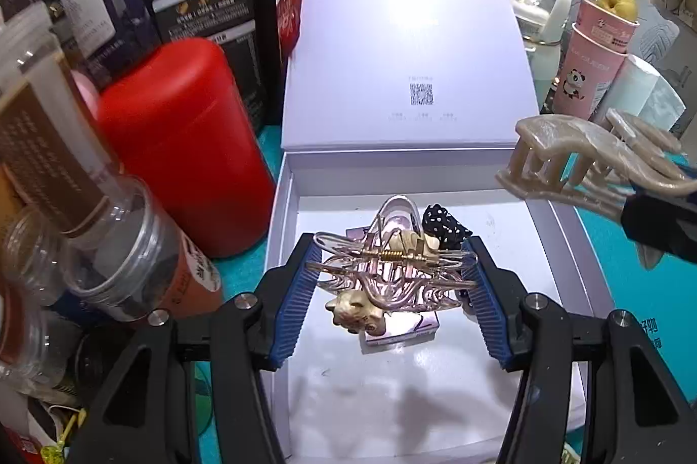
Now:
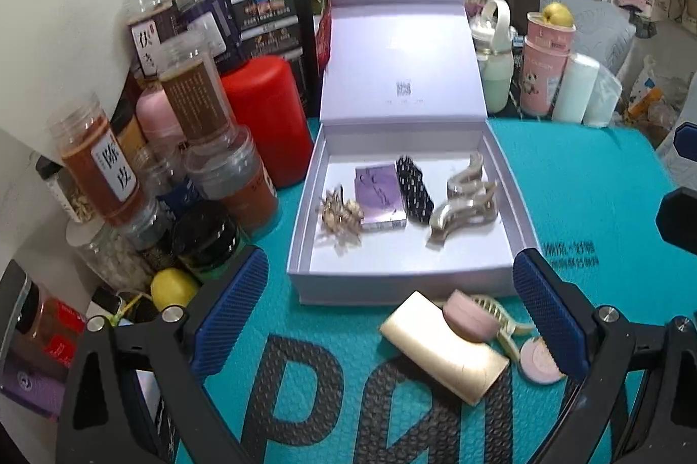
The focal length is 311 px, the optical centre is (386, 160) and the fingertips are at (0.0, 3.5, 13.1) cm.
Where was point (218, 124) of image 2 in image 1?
[89, 197]
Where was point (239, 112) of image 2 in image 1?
[135, 155]
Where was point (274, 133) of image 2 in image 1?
[203, 178]
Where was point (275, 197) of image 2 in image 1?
[216, 288]
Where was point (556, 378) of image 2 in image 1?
out of view
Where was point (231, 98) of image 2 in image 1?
[119, 130]
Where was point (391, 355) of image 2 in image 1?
out of view
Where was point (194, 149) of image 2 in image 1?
[70, 242]
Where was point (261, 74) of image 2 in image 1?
[175, 76]
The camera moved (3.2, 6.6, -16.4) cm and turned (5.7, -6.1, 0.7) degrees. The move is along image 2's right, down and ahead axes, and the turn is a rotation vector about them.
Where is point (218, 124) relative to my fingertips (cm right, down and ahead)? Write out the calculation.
In image 1: (89, 197)
Lens distortion: too large to triangulate
Depth: about 27.1 cm
Right of the camera: about -16.5 cm
Down from the camera: about -3.5 cm
Offset = (right, down, depth) - fingertips = (-16.5, -3.5, 27.1) - (0.0, 3.5, 13.1) = (-16.5, -7.0, 14.0) cm
Between the fingers? no
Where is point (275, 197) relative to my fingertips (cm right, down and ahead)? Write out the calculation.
In image 1: (216, 288)
Lens distortion: too large to triangulate
Depth: about 34.6 cm
Right of the camera: about -13.0 cm
Down from the camera: about 4.4 cm
Offset = (right, down, depth) - fingertips = (-13.0, 4.4, 34.6) - (0.0, 3.5, 13.1) = (-13.0, 0.9, 21.5) cm
Between the fingers? no
